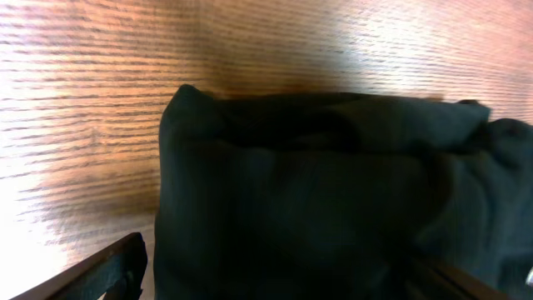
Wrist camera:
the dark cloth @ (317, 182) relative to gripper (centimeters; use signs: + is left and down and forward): -2, -2, 1
